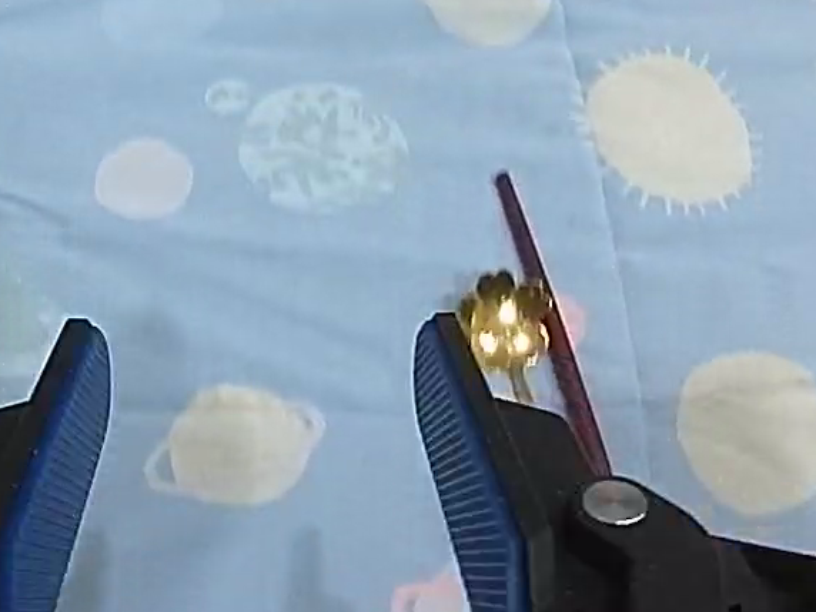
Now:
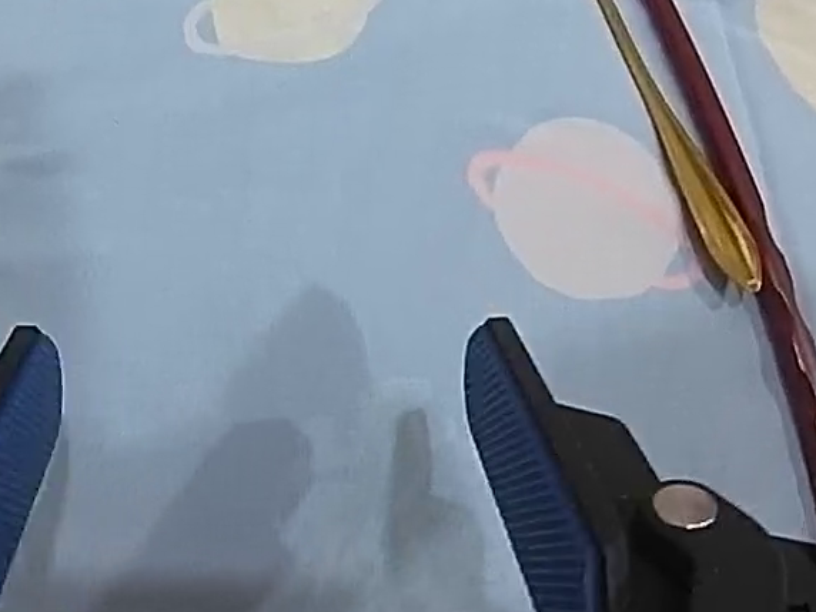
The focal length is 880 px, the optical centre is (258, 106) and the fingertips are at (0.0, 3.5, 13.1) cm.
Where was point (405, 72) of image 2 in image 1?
[342, 508]
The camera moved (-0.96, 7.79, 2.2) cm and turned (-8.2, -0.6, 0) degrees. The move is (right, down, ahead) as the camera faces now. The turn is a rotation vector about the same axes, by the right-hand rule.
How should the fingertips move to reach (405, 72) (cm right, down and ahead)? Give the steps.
Match in image 1: (342, 508)
Lens distortion: too large to triangulate
Depth by eye ≈ 19.1 cm
Right of the camera = (x - centre x) · depth / focal length = (405 - 258) · 19.1 / 880 = 3.2 cm
Down from the camera = (y - centre y) · depth / focal length = (72 - 106) · 19.1 / 880 = -0.7 cm
From the fingertips = (right, down, depth) - fingertips = (3.2, -0.7, 19.1) - (0.0, 3.5, 13.1) = (3.2, -4.2, 6.0) cm
Between the fingers? no
